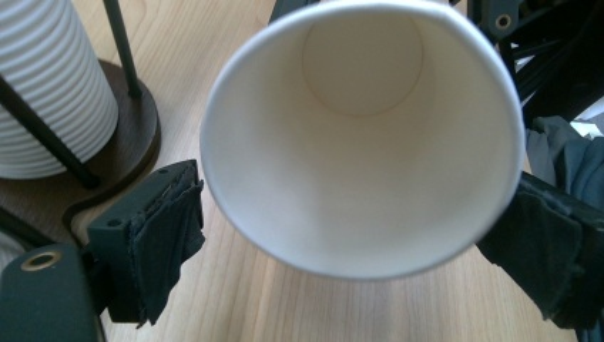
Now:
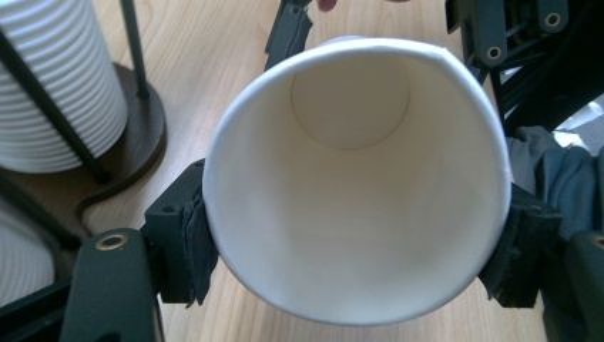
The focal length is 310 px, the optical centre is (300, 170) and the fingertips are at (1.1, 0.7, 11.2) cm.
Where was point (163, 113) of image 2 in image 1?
[156, 112]
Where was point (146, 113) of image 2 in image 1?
[138, 113]
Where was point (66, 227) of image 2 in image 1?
[51, 237]
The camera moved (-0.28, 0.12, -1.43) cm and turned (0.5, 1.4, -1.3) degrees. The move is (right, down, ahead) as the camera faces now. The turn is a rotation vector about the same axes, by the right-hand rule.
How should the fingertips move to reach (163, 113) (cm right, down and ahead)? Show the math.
Same point in image 1: (156, 112)
Lens distortion: small
Without the rotation = (156, 112) rotated by (-0.5, -1.4, 1.3) degrees = (148, 111)
Disparity in x = 148 − 163 = -15 px
Pixels from centre = 148 − 300 = -152 px
Depth = (focal length × move right − pixels from centre × move ahead) ÷ disparity = (310 × (-0.28) − (-152) × (-1.43)) ÷ (-15) = (-86.8 − 217.36) ÷ (-15) = -304.16 ÷ (-15) = 20.3 cm
Right of the camera = (x − centre x) × depth ÷ focal length = (163 − 300) × 20.3 ÷ 310 = -9.0 cm
Down from the camera = (y − centre y) × depth ÷ focal length = (113 − 170) × 20.3 ÷ 310 = -3.7 cm
From the fingertips = (right, down, depth) − fingertips = (-9.0, -3.7, 20.3) − (1.1, 0.7, 11.2) = (-10.1, -4.4, 9.1) cm
Between the fingers? no
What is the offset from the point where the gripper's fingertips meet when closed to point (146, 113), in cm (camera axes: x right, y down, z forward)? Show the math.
Same point in image 1: (138, 113)
Lens distortion: small
Without the rotation = (138, 113) rotated by (-0.5, -1.4, 1.3) degrees = (130, 111)
Disparity in x = 130 − 146 = -16 px
Pixels from centre = 130 − 300 = -170 px
Depth = (focal length × move right − pixels from centre × move ahead) ÷ disparity = (310 × (-0.28) − (-170) × (-1.43)) ÷ (-16) = (-86.8 − 243.1) ÷ (-16) = -329.9 ÷ (-16) = 20.6 cm
Right of the camera ≈ -10.4 cm
Down from the camera ≈ -3.8 cm
From the fingertips = (right, down, depth) − fingertips = (-10.4, -3.8, 20.6) − (1.1, 0.7, 11.2) = (-11.5, -4.5, 9.4) cm
Between the fingers? no
